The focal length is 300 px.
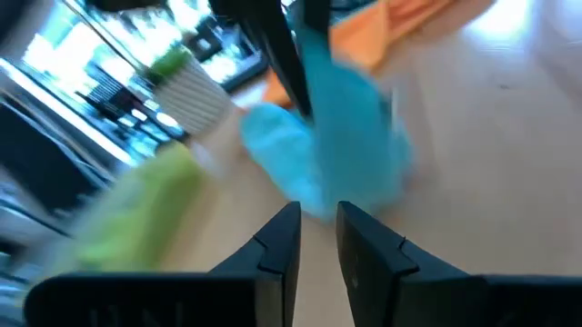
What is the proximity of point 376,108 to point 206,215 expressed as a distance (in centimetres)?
31.3

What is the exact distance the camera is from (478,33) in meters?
0.322

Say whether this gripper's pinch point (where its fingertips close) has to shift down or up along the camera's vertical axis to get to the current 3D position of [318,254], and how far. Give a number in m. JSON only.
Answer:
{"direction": "down", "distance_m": 0.055}

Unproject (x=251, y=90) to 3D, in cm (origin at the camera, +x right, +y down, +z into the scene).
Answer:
(-9.4, -17.1, 65.8)

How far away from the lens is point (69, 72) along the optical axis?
3.569 m

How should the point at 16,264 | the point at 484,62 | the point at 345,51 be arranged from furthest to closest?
1. the point at 16,264
2. the point at 345,51
3. the point at 484,62

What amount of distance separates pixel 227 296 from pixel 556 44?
0.339 metres

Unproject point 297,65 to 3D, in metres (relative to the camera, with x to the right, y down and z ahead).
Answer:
(0.002, -0.050, 0.147)

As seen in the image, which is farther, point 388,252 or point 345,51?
point 345,51

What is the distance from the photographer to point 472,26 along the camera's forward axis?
337 millimetres

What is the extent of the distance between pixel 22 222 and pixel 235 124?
12.987 ft

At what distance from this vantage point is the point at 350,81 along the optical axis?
15.0cm

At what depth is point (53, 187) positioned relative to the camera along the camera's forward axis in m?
3.633

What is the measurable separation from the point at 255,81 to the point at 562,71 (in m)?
0.562

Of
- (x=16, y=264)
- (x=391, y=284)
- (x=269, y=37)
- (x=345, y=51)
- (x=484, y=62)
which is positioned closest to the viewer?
(x=391, y=284)

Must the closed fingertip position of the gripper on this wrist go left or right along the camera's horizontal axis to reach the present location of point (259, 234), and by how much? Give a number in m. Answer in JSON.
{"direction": "left", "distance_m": 0.019}

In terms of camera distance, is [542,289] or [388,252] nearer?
[542,289]

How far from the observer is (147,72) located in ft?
1.961

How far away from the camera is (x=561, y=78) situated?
0.224m

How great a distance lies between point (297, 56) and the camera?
0.146 meters

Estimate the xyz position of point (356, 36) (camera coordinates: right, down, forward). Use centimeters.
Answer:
(9.5, -19.5, 43.9)

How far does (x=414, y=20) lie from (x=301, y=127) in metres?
0.248

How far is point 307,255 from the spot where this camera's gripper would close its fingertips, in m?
0.156

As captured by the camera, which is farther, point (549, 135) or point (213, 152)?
point (213, 152)

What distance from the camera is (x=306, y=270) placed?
24.5 centimetres

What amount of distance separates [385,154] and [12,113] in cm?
470.2

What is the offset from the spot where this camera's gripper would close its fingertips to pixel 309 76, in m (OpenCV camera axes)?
(-0.002, -0.064, 0.037)
